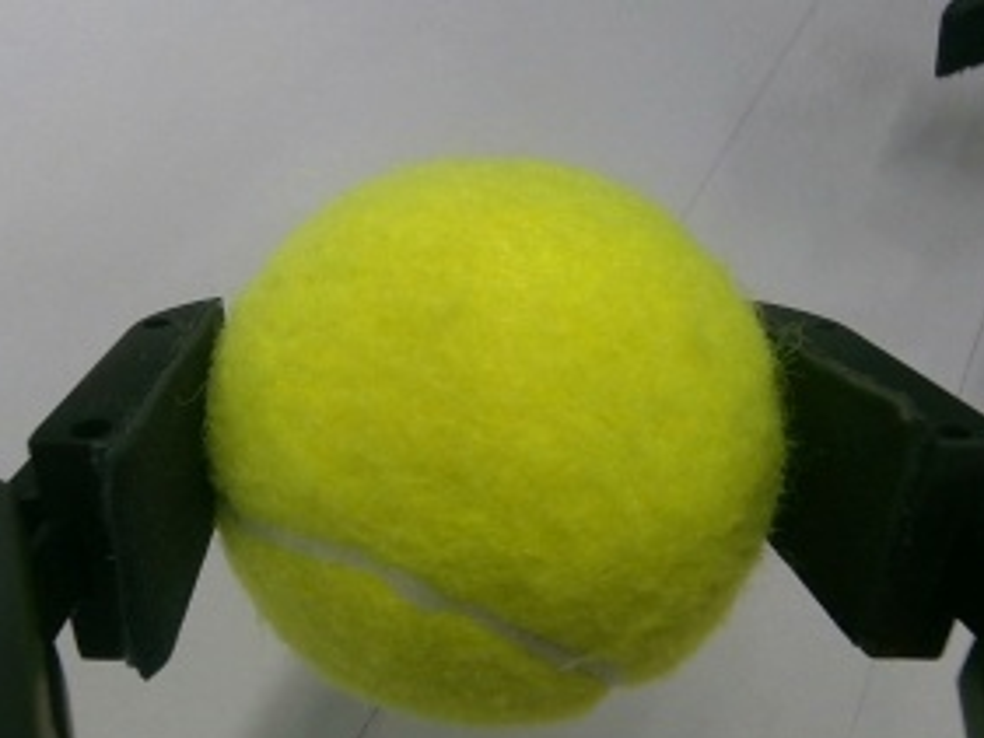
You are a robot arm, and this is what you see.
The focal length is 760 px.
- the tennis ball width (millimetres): 69
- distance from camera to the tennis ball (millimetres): 77
